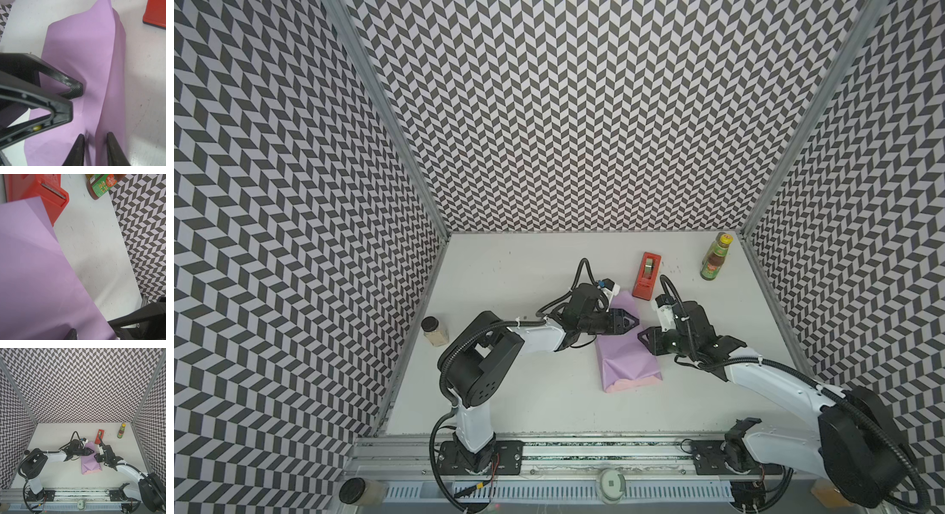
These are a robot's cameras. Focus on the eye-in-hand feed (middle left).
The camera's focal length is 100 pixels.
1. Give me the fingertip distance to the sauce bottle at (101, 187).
0.371 m
